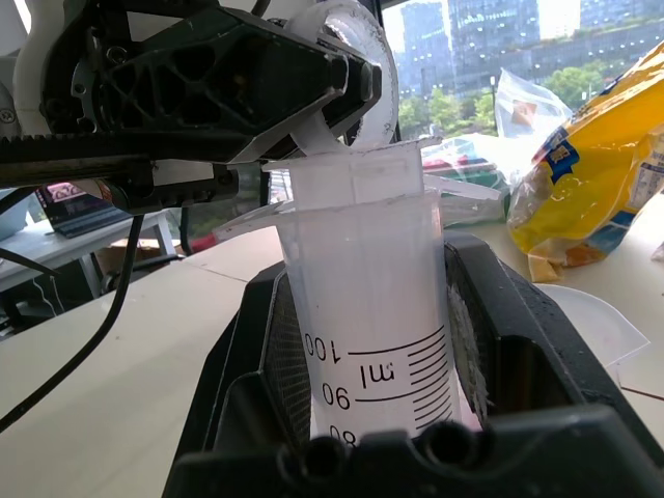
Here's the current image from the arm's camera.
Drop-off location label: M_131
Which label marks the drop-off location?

M_131

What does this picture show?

A black gripper holds a translucent plastic container with millilitre markings above a pale table, with another robotic arm close by and a window behind.

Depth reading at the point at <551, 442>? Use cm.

5.2 cm

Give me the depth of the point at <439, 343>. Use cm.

8.6 cm

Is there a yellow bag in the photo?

Yes, there is a yellow bag on the right.

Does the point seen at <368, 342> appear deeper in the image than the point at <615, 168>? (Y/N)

N

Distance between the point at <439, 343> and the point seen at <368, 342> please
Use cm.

1.6 cm

